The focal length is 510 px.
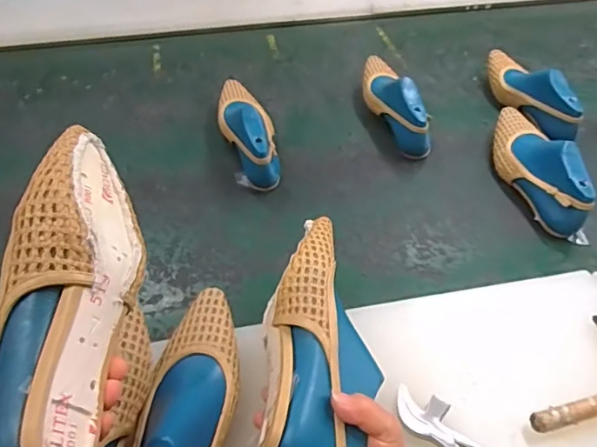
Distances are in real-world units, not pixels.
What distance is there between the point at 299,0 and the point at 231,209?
0.700 metres

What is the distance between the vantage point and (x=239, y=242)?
0.716 m

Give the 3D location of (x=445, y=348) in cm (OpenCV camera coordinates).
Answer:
(15.2, 13.0, 53.4)

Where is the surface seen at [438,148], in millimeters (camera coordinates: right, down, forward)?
(237, -128, 864)

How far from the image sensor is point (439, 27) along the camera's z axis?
3.848 feet

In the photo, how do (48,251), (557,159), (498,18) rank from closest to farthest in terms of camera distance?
(48,251) < (557,159) < (498,18)

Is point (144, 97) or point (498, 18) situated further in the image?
point (498, 18)

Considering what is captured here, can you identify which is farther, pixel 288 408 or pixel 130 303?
pixel 288 408

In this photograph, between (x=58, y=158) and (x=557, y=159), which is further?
(x=557, y=159)

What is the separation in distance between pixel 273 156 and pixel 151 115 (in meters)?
0.322

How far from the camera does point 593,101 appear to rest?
0.975 m

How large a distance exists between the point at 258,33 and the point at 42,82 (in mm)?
470

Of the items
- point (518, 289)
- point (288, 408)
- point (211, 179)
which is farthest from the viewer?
point (211, 179)

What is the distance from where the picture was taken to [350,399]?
1.331ft

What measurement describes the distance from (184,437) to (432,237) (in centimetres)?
46.0

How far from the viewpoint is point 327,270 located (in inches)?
18.72

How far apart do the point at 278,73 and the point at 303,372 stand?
2.457 ft

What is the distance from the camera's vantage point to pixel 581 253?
2.286 feet

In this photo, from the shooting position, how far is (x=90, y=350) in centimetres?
31.4

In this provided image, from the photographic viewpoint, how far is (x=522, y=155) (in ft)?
2.550

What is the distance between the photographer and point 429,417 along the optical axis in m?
0.480

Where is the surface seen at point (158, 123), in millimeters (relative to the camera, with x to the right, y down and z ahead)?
(-259, -186, 929)

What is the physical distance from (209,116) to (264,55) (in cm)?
23.6
